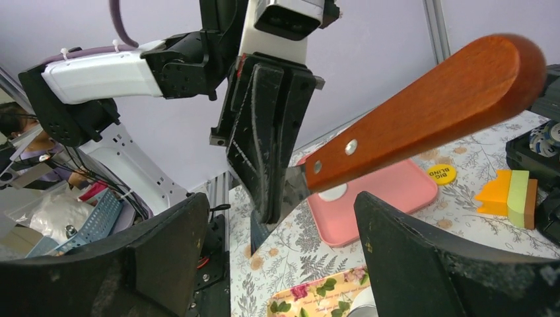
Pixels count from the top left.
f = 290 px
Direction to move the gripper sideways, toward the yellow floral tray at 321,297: right.
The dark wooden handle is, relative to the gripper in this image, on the right.
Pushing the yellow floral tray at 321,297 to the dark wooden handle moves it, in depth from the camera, closer
